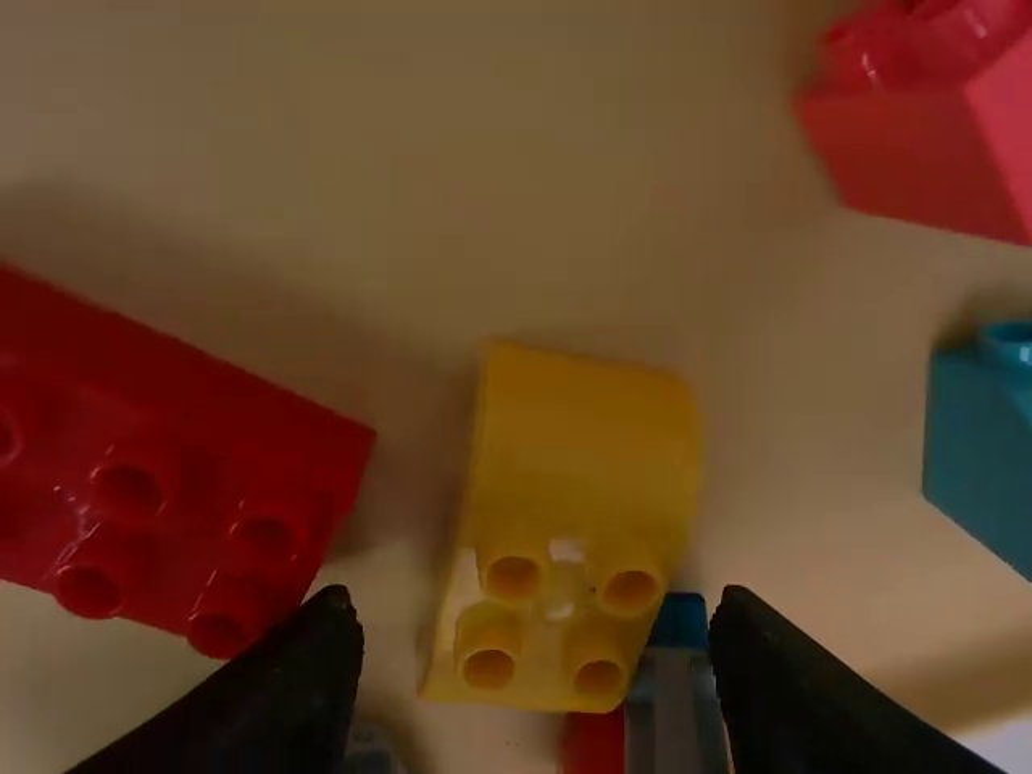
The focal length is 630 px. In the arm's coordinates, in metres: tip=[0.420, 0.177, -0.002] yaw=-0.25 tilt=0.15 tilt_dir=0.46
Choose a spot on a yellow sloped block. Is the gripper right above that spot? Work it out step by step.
Yellow sloped block: at (589, 460)
Spot straight below the gripper: (533, 621)
Offset right in the picture ≈ 0.007 m
Offset up in the picture ≈ 0.028 m
Picture right, in the arm's axes = (cos(yaw), sin(yaw)) = (cos(-0.25), sin(-0.25)) = (0.969, -0.247)
Picture up, in the arm's axes = (-sin(yaw), cos(yaw)) = (0.247, 0.969)
Move = offset right × picture right + offset up × picture up = 0.007 × (0.969, -0.247) + 0.028 × (0.247, 0.969) = (0.014, 0.025) m
Goal = tip + move = (0.420, 0.177) + (0.014, 0.025) = (0.434, 0.202) m
Length of the move = √(0.014² + 0.025²) = 0.029 m
Lined up (within 0.02 m)? 0.029 ≥ 0.02, so no
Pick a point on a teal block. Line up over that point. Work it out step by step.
Teal block: at (984, 444)
Spot straight below the gripper: (533, 621)
Offset right in the picture ≈ 0.070 m
Offset up in the picture ≈ 0.023 m
Picture right, in the arm's axes = (cos(yaw), sin(yaw)) = (cos(-0.25), sin(-0.25)) = (0.969, -0.247)
Picture up, in the arm's axes = (-sin(yaw), cos(yaw)) = (0.247, 0.969)
Move = offset right × picture right + offset up × picture up = 0.070 × (0.969, -0.247) + 0.023 × (0.247, 0.969) = (0.074, 0.005) m
Goal = tip + move = (0.420, 0.177) + (0.074, 0.005) = (0.494, 0.182) m
Length of the move = √(0.074² + 0.005²) = 0.074 m
Lined up to begin with (within 0.02 m)? 0.074 ≥ 0.02, so no
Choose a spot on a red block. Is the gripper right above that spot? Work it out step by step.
Red block: at (160, 482)
Spot straight below the gripper: (533, 621)
Offset right in the picture ≈ -0.046 m
Offset up in the picture ≈ 0.030 m
Picture right, in the arm's axes = (cos(yaw), sin(yaw)) = (cos(-0.25), sin(-0.25)) = (0.969, -0.247)
Picture up, in the arm's axes = (-sin(yaw), cos(yaw)) = (0.247, 0.969)
Move = offset right × picture right + offset up × picture up = -0.046 × (0.969, -0.247) + 0.030 × (0.247, 0.969) = (-0.037, 0.040) m
Goal = tip + move = (0.420, 0.177) + (-0.037, 0.040) = (0.383, 0.217) m
Length of the move = √((-0.037)² + 0.040²) = 0.054 m
Lined up (within 0.02 m)? 0.054 ≥ 0.02, so no
